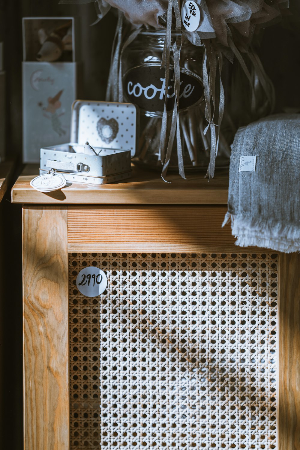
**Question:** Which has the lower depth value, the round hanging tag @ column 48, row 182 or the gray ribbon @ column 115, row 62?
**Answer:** round hanging tag

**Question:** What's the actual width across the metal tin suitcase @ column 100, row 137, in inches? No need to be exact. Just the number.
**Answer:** 5

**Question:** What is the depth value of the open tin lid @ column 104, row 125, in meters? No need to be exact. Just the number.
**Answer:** 0.94

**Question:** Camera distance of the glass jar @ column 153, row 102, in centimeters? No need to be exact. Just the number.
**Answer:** 90

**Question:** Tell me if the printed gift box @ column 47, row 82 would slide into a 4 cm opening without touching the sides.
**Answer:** Nope

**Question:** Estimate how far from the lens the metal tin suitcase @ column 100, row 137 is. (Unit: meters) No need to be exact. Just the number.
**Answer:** 0.94

